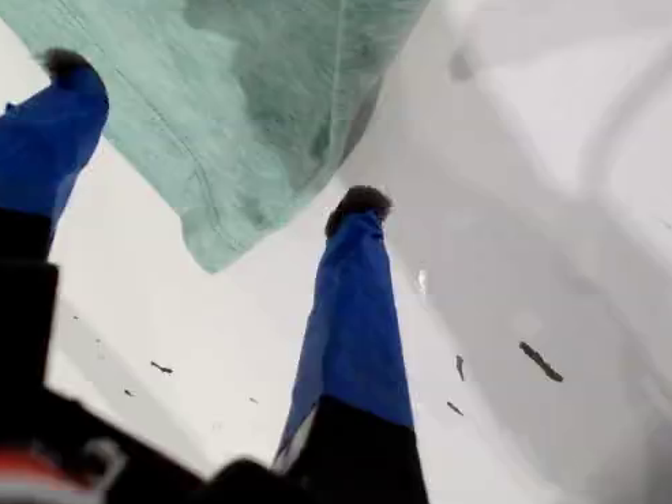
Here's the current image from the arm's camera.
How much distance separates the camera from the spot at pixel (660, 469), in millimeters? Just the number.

198

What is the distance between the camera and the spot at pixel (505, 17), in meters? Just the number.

0.154

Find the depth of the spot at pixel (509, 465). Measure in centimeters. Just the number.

22.1

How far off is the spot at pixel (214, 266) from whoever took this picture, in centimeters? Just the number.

23.0

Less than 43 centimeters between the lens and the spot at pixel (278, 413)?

Yes.

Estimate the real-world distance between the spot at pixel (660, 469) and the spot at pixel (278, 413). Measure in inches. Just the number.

5.1

